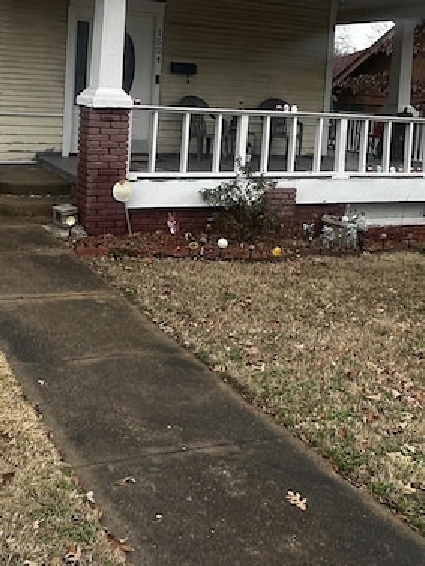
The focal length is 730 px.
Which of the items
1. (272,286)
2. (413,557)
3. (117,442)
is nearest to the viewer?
(413,557)

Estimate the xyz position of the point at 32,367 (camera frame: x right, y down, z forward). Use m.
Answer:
(-1.07, 0.48, 4.47)

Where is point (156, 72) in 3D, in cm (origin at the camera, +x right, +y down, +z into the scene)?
(-84, -316, 1071)

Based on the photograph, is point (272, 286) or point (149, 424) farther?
point (272, 286)

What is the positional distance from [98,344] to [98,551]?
7.35 ft

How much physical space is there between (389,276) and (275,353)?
3.04 m

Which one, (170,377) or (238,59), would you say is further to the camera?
(238,59)

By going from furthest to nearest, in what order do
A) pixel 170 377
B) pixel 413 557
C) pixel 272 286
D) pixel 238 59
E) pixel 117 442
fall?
1. pixel 238 59
2. pixel 272 286
3. pixel 170 377
4. pixel 117 442
5. pixel 413 557

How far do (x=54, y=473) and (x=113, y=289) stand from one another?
3.04 m

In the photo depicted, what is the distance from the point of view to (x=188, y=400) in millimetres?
4287

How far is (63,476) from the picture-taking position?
332 cm

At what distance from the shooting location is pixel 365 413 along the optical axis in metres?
4.28

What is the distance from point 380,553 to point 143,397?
1.61 meters

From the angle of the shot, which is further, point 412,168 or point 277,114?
point 412,168

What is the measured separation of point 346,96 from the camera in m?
22.0

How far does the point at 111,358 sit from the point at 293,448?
1437 mm

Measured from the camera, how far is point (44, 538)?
2.86m

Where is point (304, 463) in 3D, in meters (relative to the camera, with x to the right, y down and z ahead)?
(0.43, 0.83, 3.72)

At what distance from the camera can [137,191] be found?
305 inches

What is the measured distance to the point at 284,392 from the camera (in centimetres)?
446

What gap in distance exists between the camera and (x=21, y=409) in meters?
3.89

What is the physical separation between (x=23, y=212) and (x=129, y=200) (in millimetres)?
1502

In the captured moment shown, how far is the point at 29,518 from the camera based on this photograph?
297cm
